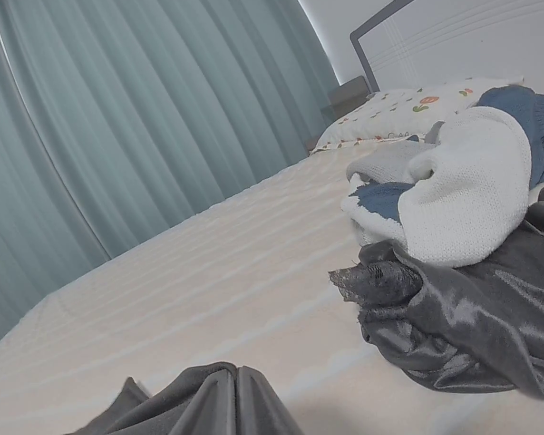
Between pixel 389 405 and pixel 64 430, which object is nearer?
pixel 389 405

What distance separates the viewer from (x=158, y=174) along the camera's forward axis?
1.271 metres

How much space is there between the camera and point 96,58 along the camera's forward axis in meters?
1.041

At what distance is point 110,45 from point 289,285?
158.3 centimetres

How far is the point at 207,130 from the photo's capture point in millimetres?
1295

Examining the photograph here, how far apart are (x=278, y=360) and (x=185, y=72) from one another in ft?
4.723

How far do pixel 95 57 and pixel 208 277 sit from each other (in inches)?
58.35

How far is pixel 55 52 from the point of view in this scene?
952 millimetres

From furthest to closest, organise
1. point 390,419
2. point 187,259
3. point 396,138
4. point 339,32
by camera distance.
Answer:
point 339,32 > point 396,138 > point 187,259 > point 390,419

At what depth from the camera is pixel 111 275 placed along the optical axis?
704mm

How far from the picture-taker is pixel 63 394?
201mm

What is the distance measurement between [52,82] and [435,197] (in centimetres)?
176.5

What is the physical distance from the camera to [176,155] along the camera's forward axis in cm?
127.9

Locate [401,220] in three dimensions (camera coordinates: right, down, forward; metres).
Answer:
(0.097, 0.001, 0.178)

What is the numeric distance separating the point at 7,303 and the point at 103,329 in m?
1.885

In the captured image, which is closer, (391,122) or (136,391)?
(136,391)

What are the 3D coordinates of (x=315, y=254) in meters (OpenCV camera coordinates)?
(0.058, 0.048, 0.322)

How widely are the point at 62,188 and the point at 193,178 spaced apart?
80.0cm

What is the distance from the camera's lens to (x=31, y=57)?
90.3 cm

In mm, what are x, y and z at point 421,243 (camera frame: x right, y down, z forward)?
(102, 16, 158)

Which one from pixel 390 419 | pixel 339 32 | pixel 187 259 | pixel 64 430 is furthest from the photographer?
pixel 339 32

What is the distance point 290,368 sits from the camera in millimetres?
172

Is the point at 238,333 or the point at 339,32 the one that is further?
the point at 339,32
